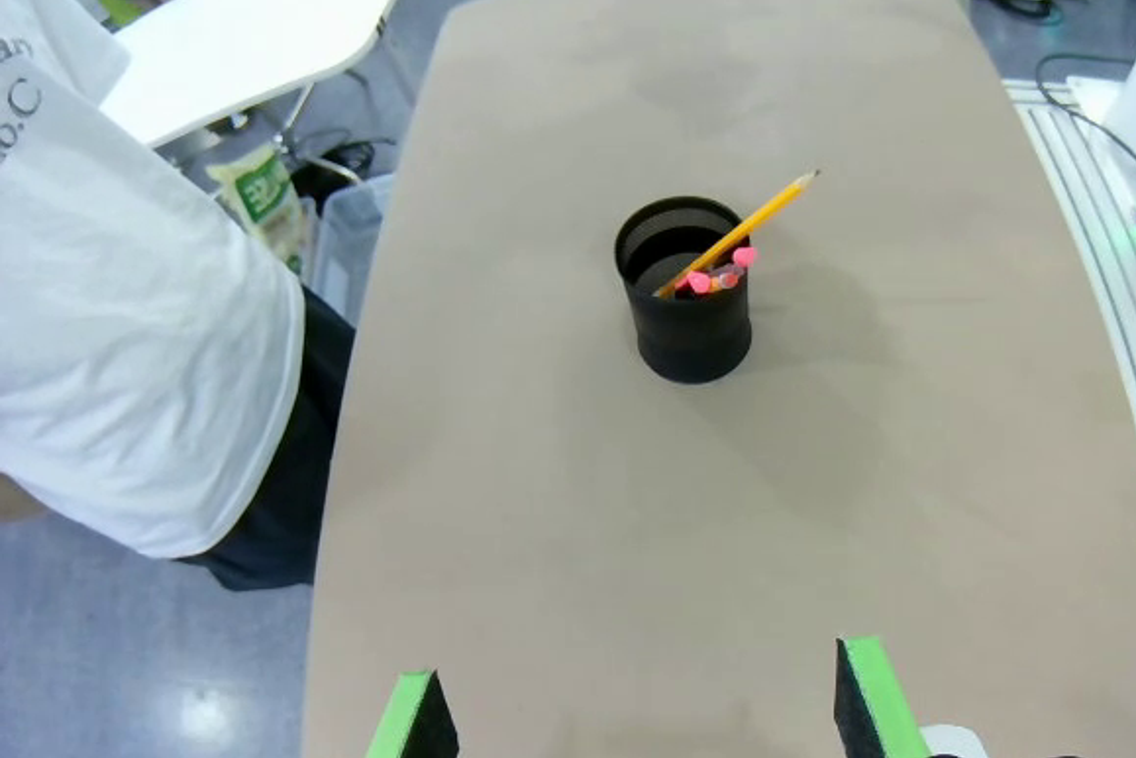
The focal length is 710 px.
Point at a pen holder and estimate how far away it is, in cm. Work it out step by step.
Pixel: (691, 336)
Endpoints: (671, 200), (696, 381)
Size in pixels = sqrt((696 - 671)^2 + (381 - 200)^2) = 183 px
Real size ≈ 12.3 cm
Depth = focal length * real size / size in pixels = 710 * 12.3 / 183 = 47.7 cm
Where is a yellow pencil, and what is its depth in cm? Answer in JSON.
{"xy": [734, 234], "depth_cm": 37.5}
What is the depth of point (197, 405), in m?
0.583
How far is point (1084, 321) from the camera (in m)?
0.461
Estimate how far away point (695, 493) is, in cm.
46.4
